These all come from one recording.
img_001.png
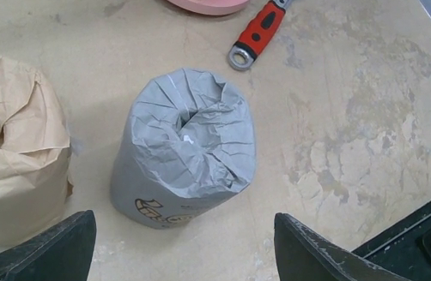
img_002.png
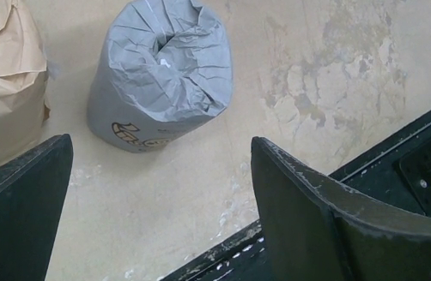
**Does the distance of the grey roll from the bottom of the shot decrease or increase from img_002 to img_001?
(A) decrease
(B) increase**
A

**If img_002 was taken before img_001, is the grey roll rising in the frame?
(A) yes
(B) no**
B

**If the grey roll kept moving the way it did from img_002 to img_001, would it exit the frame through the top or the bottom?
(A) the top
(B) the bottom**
B

